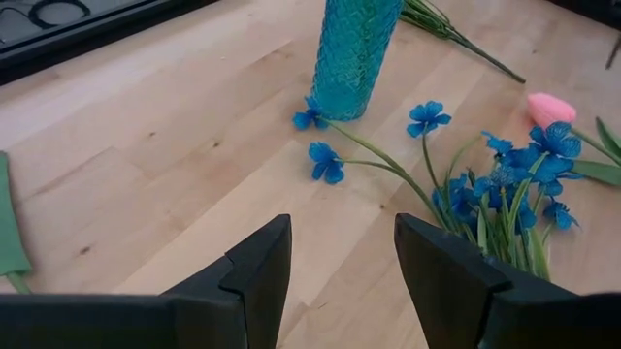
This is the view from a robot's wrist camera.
- Would the green flower stem located at (596, 144) get closer to the centre if the camera's view shifted right?
(A) yes
(B) no
- (A) yes
- Which direction, right or left, do you sweep the broad leaf located at (604, 173) to get it closer to the gripper, as the camera sees it?
(A) right
(B) left
- (B) left
- If only the left half of the picture were kept, would the broad leaf located at (604, 173) be cropped out?
(A) yes
(B) no
- (A) yes
